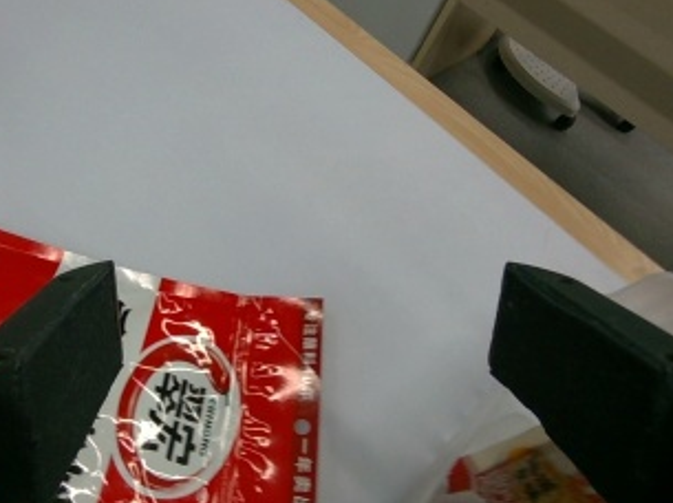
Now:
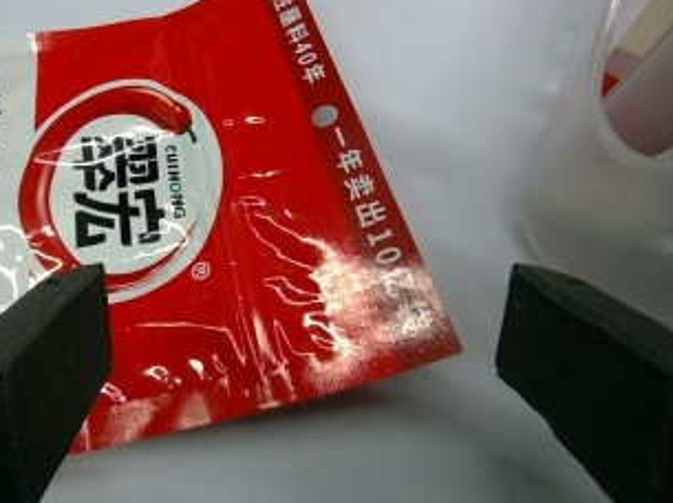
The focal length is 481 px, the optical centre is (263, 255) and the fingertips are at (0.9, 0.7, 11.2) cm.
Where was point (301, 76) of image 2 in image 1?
[299, 391]
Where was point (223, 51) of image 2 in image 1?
[264, 347]
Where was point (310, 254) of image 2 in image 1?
out of view
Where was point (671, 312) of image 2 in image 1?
out of view
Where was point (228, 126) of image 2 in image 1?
[249, 405]
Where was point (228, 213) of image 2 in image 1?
[230, 466]
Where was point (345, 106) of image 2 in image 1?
[315, 425]
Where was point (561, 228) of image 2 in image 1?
out of view
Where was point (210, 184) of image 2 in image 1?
[227, 440]
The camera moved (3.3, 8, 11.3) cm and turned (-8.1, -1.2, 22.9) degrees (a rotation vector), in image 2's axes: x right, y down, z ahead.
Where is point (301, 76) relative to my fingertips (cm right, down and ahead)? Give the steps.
In image 1: (299, 391)
Lens distortion: small
Without the rotation = (299, 391) rotated by (8.1, 1.2, -22.9) degrees = (344, 296)
Parallax in y = 296 - 76 = 220 px
Pixels from centre = 296 - 255 = 41 px
Depth = (focal length · move down - pixels from centre · move ahead) / parallax = (481 · 8 - 41 · 11.3) / 220 = (3848 - 463.3) / 220 = 3384.7 / 220 = 15.4 cm
Right of the camera = (x - centre x) · depth / focal length = (301 - 263) · 15.4 / 481 = 1.2 cm
Down from the camera = (y - centre y) · depth / focal length = (76 - 255) · 15.4 / 481 = -5.7 cm
Offset = (right, down, depth) - fingertips = (1.2, -5.7, 15.4) - (0.9, 0.7, 11.2) = (0.3, -6.4, 4.2) cm
Between the fingers? no
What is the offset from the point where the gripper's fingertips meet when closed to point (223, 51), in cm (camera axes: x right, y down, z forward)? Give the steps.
In image 1: (264, 347)
Lens distortion: small
Without the rotation = (264, 347) rotated by (8.1, 1.2, -22.9) degrees = (296, 270)
Parallax in y = 270 - 51 = 219 px
Pixels from centre = 270 - 255 = 15 px
Depth = (focal length · move down - pixels from centre · move ahead) / parallax = (481 · 8 - 15 · 11.3) / 219 = (3848 - 169.5) / 219 = 3678.5 / 219 = 16.8 cm
Right of the camera = (x - centre x) · depth / focal length = (223 - 263) · 16.8 / 481 = -1.4 cm
Down from the camera = (y - centre y) · depth / focal length = (51 - 255) · 16.8 / 481 = -7.1 cm
Offset = (right, down, depth) - fingertips = (-1.4, -7.1, 16.8) - (0.9, 0.7, 11.2) = (-2.3, -7.8, 5.6) cm
Between the fingers? no
